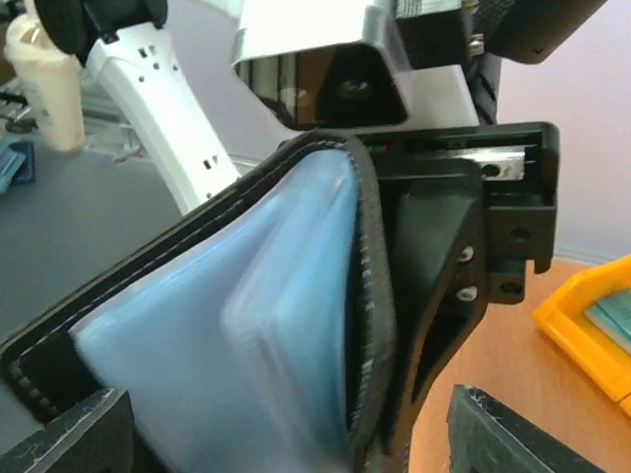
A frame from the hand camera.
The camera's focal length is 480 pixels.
Looking at this photo, would you say the spot at pixel column 89, row 460 is nearer to the camera than the spot at pixel column 14, row 179? -> yes
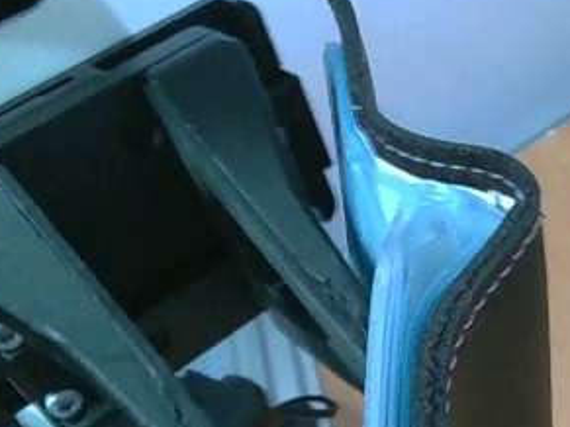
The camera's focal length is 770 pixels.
Looking at this photo, would you say the spot at pixel column 277, row 163 is nearer to the camera than the spot at pixel column 486, row 57? -> yes
